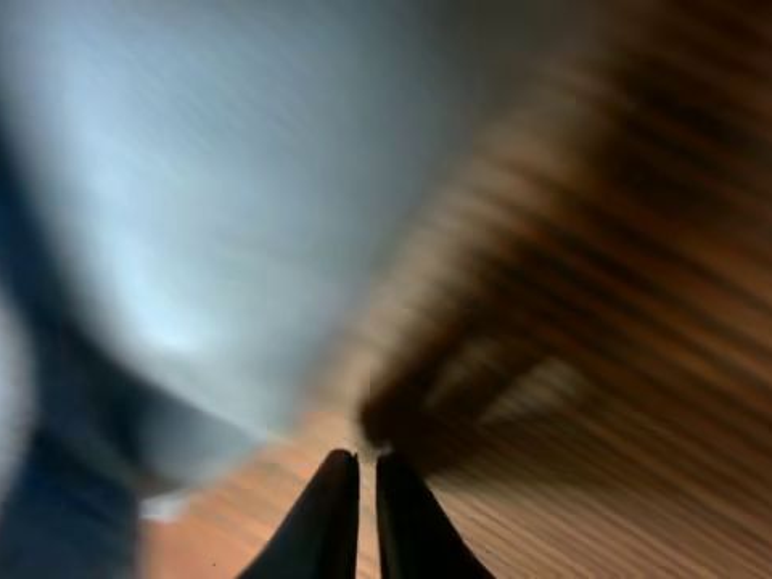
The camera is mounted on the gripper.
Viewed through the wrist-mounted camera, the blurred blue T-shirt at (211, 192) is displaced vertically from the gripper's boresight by 5 cm up.
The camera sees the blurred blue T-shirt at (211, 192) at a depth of 8 cm.
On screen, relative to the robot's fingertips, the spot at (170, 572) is lower.
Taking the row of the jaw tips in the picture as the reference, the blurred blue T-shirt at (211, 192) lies above it.
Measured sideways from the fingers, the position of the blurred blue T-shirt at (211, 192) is 2 cm left.
